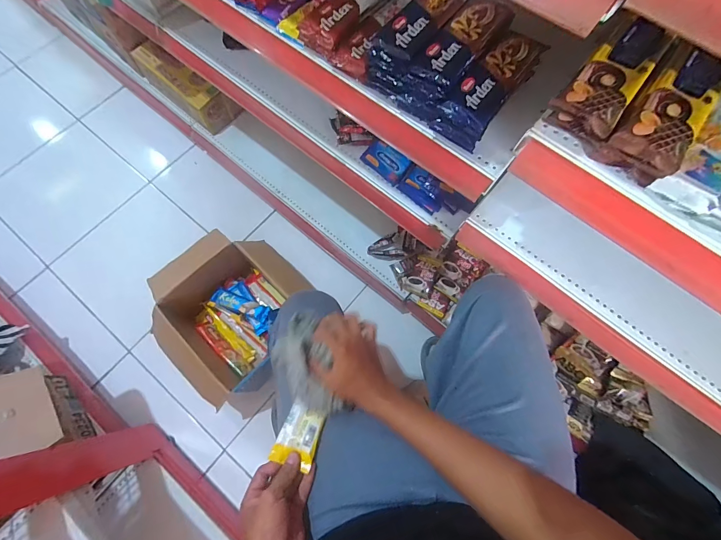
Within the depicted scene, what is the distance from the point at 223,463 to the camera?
0.888 m

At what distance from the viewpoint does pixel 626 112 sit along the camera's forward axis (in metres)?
0.316

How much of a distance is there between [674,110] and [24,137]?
1807 millimetres

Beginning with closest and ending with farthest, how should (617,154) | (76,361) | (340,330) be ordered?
(617,154), (340,330), (76,361)

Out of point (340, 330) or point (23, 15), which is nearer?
point (340, 330)

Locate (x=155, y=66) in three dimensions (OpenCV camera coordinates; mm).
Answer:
(-622, -618, 1014)

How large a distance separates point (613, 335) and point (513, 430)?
22.0cm

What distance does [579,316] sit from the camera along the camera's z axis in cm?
52.1

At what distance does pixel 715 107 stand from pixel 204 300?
3.432ft

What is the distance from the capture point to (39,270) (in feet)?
3.434

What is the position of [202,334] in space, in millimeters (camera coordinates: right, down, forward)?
(-432, 176, 912)

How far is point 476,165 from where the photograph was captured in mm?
458

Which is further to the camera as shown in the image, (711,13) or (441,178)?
(441,178)

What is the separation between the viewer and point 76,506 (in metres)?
0.548

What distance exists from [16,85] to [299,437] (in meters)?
1.772

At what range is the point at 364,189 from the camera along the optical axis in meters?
0.719

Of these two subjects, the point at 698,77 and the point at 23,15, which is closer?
the point at 698,77

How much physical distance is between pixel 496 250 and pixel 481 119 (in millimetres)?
229

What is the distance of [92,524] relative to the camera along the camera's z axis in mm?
557

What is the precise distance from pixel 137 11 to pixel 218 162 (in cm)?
45.2

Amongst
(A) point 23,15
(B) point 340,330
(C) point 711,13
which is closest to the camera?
(C) point 711,13

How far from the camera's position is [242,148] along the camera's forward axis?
1.063m

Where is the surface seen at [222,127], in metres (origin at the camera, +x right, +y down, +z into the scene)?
(-0.447, -0.463, 1.082)
